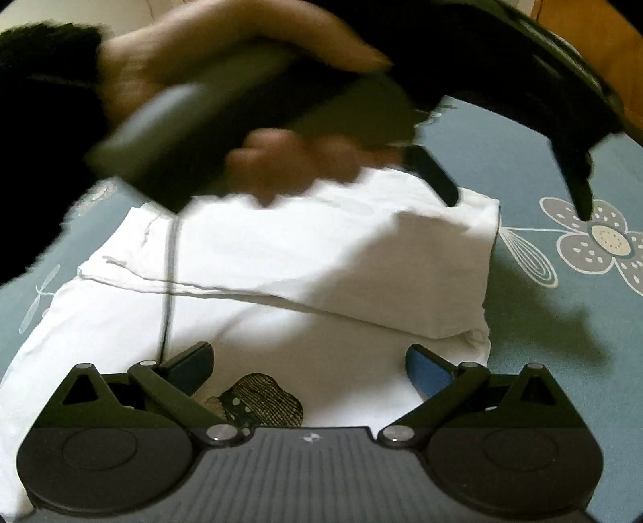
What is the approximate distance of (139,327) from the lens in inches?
8.55

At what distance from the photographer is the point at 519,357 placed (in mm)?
135

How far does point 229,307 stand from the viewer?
0.692 feet

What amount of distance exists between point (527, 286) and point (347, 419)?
14.8 centimetres

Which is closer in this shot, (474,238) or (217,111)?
(217,111)

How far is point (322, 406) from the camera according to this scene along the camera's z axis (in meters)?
0.14

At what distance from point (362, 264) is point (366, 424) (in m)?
0.11

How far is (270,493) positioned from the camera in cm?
3.8

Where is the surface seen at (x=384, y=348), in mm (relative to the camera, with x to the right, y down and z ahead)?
(40, 39, 160)

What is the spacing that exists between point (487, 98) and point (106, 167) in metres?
0.15

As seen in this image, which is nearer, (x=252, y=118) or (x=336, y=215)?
(x=252, y=118)

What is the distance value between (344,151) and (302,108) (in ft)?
0.07

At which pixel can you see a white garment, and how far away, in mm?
[305,257], 224 mm

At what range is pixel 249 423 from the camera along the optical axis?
144 mm

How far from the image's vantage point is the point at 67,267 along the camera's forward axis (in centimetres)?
35.1

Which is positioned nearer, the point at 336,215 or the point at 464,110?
the point at 336,215

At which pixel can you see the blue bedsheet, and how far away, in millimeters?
[522,133], 348 millimeters

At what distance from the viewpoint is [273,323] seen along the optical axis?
19.1 centimetres

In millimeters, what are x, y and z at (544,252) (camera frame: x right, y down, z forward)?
(182, -20, 182)
